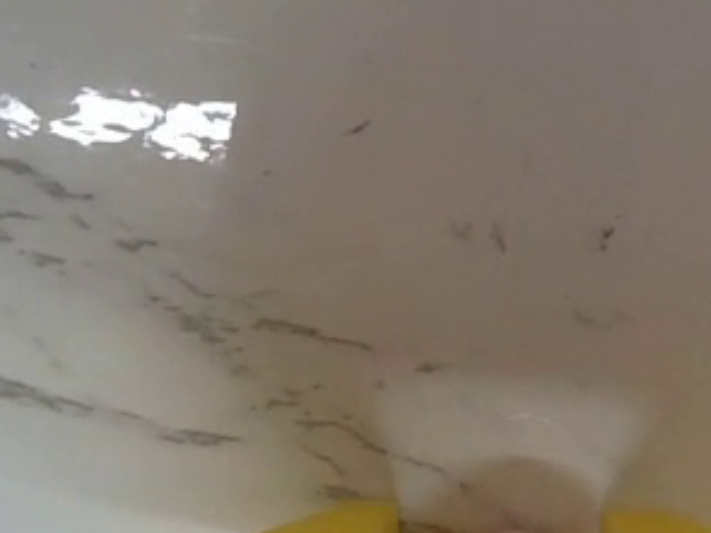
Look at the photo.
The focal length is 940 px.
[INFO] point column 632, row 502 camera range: 87mm
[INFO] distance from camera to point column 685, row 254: 70mm
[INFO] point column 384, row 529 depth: 87mm
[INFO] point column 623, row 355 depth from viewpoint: 77mm
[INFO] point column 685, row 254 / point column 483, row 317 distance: 17mm
